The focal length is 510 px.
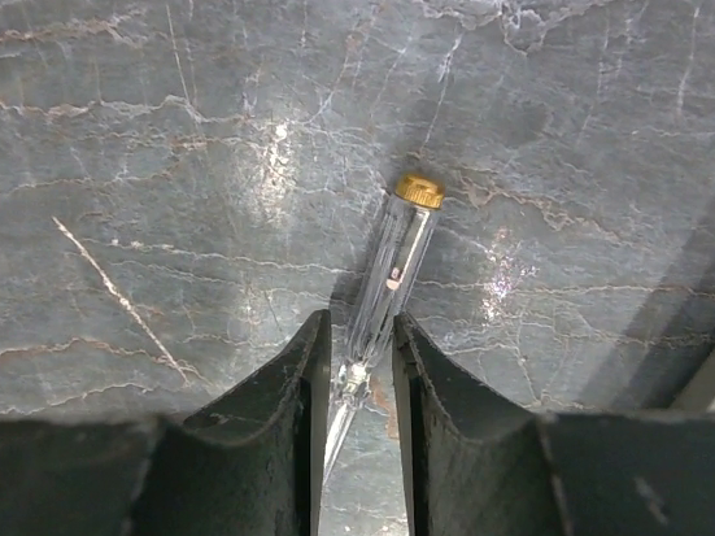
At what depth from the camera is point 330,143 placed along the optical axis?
14.5cm

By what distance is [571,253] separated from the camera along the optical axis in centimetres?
14.7

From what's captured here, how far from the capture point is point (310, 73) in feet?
0.460

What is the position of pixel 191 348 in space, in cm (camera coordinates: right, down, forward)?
(-5.5, 2.6, 16.8)

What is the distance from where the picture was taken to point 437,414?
7.7cm

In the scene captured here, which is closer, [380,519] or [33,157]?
[33,157]

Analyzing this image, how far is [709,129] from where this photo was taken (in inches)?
5.26

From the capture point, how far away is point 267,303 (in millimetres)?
161

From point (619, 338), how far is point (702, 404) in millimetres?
27

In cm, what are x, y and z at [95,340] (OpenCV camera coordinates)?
(-8.8, 2.4, 17.1)

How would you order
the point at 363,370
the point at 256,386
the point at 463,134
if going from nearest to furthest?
the point at 256,386, the point at 463,134, the point at 363,370

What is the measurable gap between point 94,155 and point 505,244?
126 mm

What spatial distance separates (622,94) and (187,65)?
0.393ft

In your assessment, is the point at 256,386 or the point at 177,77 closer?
the point at 256,386

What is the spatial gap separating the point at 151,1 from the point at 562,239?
133mm

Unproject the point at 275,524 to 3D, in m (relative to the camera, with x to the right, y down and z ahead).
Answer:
(-0.010, 0.032, 0.063)

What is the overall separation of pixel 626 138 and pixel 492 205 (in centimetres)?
4.0

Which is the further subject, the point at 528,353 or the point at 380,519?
the point at 380,519

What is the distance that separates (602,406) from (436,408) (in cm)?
10.5

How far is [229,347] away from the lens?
16.7 centimetres

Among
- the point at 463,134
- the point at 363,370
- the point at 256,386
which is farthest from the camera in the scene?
the point at 363,370

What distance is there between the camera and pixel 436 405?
0.081m

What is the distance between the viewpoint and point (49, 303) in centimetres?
16.9
